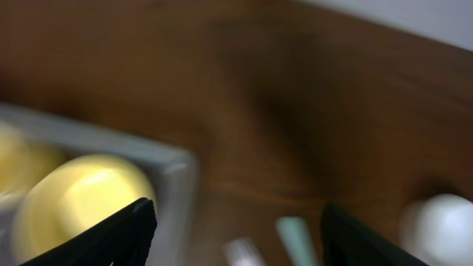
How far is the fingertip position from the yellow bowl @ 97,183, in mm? 238
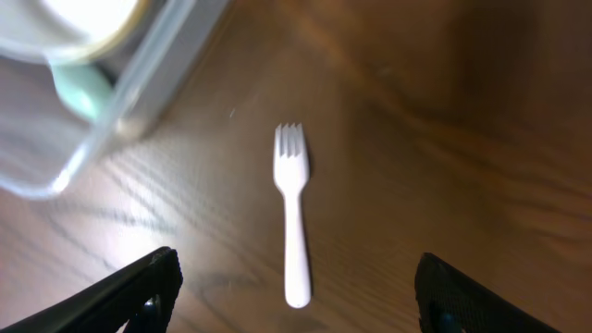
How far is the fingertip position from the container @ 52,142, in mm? 237
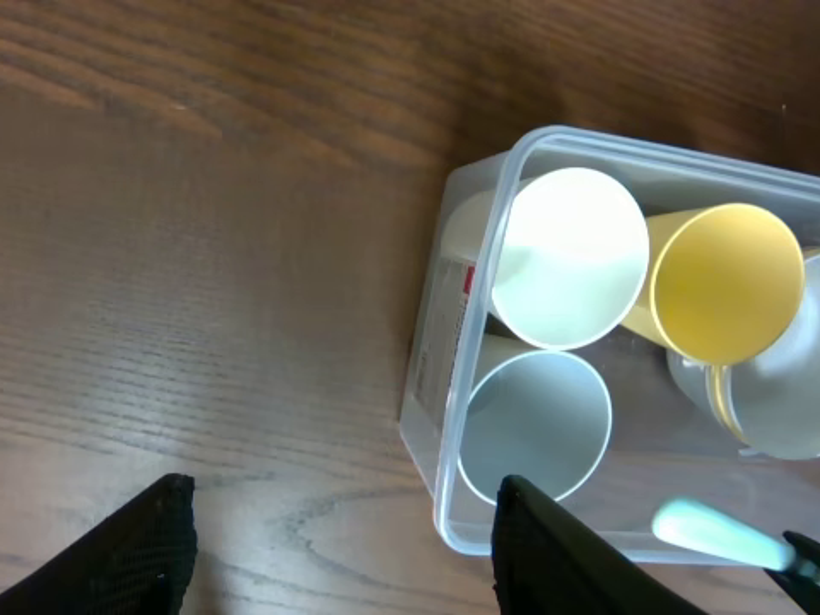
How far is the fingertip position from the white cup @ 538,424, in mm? 223
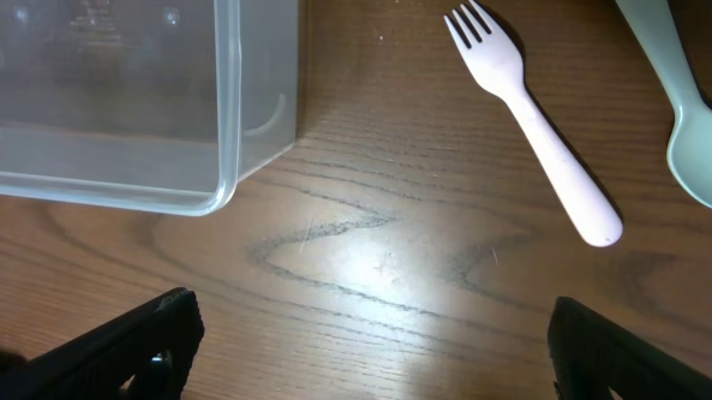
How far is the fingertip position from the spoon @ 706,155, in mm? 206
